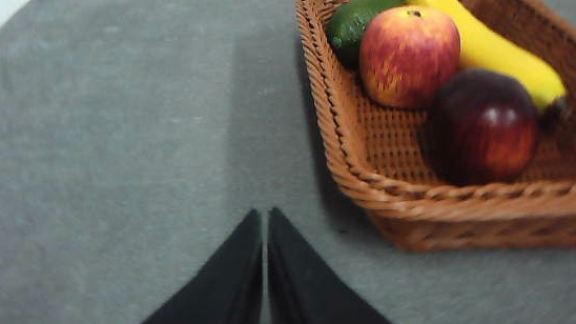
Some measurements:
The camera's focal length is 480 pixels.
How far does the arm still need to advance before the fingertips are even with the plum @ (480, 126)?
13.0 centimetres
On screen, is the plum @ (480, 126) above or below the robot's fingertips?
above
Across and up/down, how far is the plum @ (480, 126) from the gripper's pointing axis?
11.3 centimetres right, then 2.8 centimetres down
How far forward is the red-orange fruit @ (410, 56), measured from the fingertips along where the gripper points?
20.5 centimetres
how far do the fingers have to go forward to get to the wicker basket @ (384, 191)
8.1 centimetres
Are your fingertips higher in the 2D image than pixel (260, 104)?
no
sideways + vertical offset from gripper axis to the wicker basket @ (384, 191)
5.2 centimetres right, then 3.8 centimetres down
